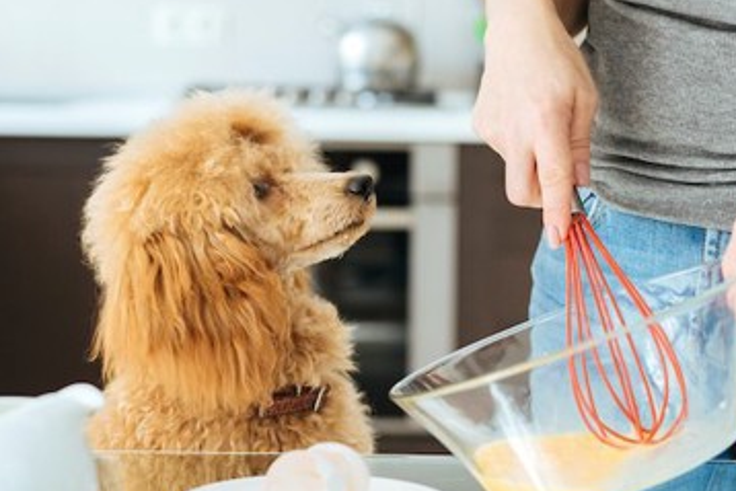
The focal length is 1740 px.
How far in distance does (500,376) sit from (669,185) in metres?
0.48

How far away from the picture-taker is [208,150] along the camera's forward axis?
1.68 meters

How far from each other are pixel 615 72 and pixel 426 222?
6.09ft

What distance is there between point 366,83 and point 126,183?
1960 millimetres

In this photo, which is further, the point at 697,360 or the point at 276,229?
the point at 276,229

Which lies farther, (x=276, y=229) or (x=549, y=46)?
(x=276, y=229)

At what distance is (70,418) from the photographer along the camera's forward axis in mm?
868

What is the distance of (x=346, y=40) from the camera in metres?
3.59

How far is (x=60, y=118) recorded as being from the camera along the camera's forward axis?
3.27 metres

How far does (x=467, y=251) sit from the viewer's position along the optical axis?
3.25 metres

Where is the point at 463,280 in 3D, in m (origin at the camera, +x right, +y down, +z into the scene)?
(0.18, 0.07, 3.25)

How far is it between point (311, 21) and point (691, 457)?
2896mm

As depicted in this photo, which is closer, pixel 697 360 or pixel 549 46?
pixel 697 360

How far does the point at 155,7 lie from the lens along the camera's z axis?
12.5 feet

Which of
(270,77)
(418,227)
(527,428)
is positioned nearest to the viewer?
(527,428)

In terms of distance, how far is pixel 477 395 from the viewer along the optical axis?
0.92 metres

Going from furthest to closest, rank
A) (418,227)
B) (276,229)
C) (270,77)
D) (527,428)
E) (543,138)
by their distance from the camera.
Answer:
(270,77) → (418,227) → (276,229) → (543,138) → (527,428)

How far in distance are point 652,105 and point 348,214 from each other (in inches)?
18.3

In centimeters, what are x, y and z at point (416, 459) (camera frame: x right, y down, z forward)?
(3, 14, 114)

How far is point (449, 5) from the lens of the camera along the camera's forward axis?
3799mm

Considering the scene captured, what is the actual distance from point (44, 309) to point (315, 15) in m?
0.92

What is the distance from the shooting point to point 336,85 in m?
3.75

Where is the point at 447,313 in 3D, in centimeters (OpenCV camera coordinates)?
(15, 13, 327)
